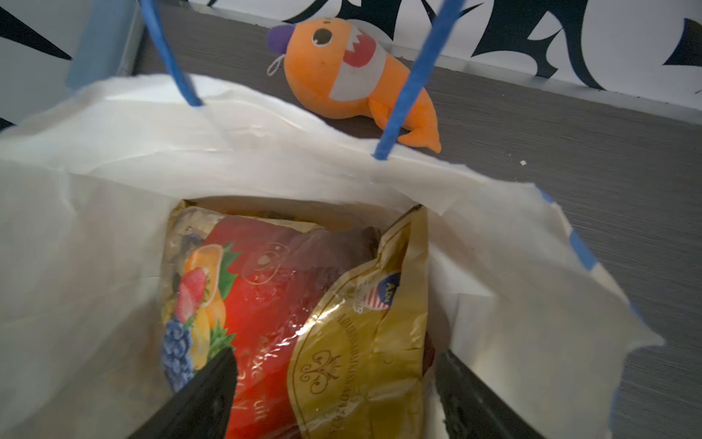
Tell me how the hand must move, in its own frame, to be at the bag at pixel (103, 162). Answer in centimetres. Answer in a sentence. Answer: You'd move 11.9 cm to the left, 5.8 cm up and 5.9 cm forward.
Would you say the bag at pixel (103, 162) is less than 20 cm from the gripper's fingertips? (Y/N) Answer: Y
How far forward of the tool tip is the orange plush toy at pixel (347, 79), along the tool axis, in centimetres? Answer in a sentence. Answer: To be level with the orange plush toy at pixel (347, 79), the gripper must still advance 25.1 cm.
